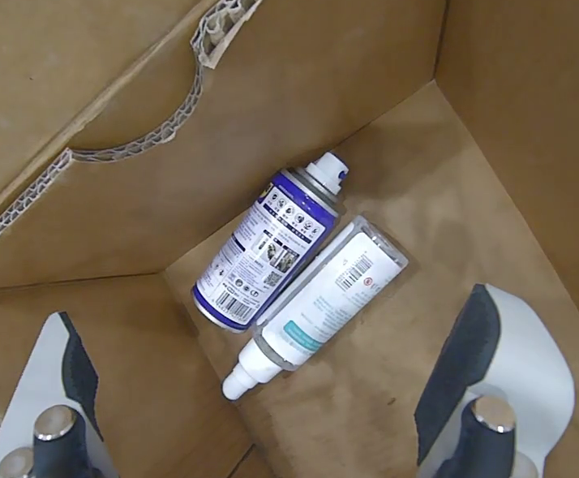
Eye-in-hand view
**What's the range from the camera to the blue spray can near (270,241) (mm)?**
217 millimeters.

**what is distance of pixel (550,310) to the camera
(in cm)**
21.5 centimeters.

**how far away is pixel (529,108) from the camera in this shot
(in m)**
0.154 meters.

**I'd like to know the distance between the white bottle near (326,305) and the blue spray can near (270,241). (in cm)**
4.7 centimeters.

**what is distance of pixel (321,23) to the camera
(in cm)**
13.9 centimeters.

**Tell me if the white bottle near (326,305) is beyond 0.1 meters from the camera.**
Yes.

